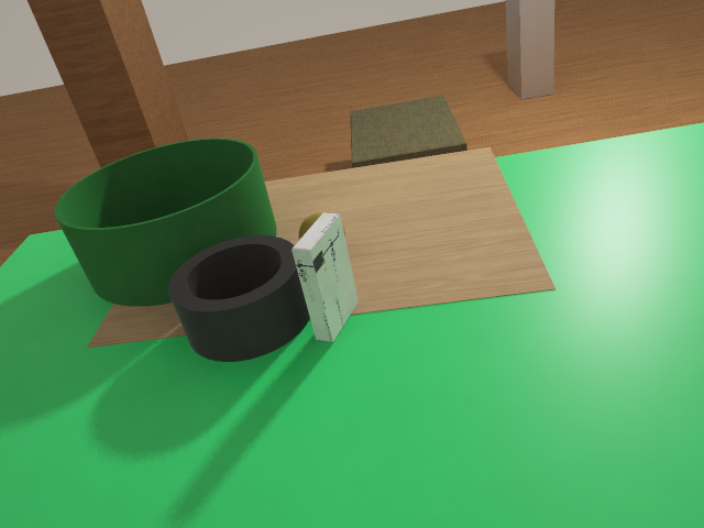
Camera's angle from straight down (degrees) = 58
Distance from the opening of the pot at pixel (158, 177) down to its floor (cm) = 8
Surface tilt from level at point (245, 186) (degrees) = 90
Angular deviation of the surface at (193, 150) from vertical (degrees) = 0
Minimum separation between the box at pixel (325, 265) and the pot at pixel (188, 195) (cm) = 11
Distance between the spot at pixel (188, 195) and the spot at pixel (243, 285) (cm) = 21
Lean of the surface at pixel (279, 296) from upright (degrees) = 1
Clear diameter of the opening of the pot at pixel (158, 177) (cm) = 19
